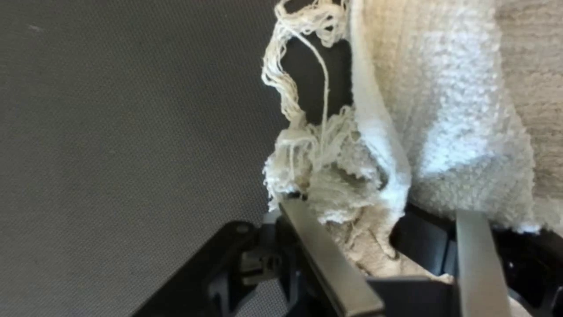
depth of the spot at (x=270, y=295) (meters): 0.17
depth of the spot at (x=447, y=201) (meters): 0.12
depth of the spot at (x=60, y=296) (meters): 0.21
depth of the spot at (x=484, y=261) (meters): 0.09
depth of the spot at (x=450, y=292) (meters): 0.09
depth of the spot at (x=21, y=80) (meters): 0.16
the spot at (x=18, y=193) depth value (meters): 0.18
